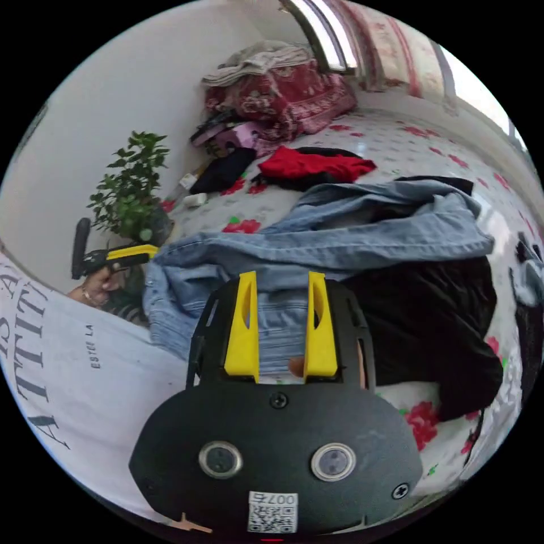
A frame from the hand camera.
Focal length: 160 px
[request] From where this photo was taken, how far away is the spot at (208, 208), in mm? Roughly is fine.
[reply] 581mm
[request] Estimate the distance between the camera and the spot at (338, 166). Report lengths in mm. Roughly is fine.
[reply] 382mm
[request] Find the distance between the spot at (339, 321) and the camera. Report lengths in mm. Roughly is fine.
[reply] 76mm
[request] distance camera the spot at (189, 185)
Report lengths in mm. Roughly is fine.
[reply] 681mm
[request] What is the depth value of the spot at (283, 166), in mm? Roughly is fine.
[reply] 446mm
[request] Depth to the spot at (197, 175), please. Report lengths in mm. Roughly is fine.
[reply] 727mm
